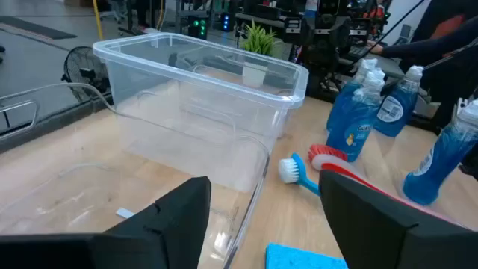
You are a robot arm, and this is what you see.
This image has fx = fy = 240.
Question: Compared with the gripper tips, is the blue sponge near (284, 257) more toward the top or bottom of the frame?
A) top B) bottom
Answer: B

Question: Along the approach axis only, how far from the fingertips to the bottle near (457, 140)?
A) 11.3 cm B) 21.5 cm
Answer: B

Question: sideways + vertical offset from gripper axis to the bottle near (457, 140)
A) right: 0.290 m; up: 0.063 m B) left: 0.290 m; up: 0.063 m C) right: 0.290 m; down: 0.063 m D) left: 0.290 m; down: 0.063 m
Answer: C

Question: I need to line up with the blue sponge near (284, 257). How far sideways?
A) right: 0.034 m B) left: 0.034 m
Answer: A

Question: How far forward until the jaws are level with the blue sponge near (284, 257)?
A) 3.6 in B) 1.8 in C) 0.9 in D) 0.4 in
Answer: A

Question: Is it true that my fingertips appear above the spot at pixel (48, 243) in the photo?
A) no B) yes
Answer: B

